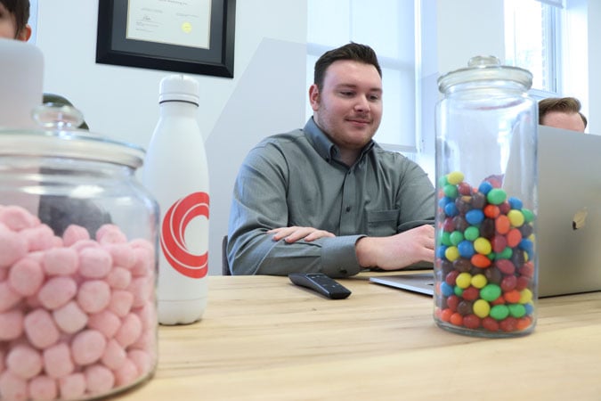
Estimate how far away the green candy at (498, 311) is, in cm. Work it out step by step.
Edge pixels: (489, 312), (509, 312)
Real size ≈ 2.1 cm
Size in the image = 509 - 489 = 20 px
Focal length ≈ 460 px
Depth = focal length × real size / size in the image = 460 × 2.1 / 20 = 48.3 cm
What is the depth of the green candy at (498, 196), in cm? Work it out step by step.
Edge pixels: (486, 196), (506, 196)
Real size ≈ 2.2 cm
Size in the image = 506 - 486 = 20 px
Depth = focal length × real size / size in the image = 460 × 2.2 / 20 = 50.6 cm
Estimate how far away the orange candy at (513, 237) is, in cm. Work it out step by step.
Edge pixels: (513, 228), (513, 247)
Real size ≈ 2.0 cm
Size in the image = 247 - 228 = 19 px
Depth = focal length × real size / size in the image = 460 × 2.0 / 19 = 48.4 cm
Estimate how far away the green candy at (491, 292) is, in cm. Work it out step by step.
Edge pixels: (479, 292), (501, 292)
Real size ≈ 2.2 cm
Size in the image = 501 - 479 = 22 px
Depth = focal length × real size / size in the image = 460 × 2.2 / 22 = 46.0 cm
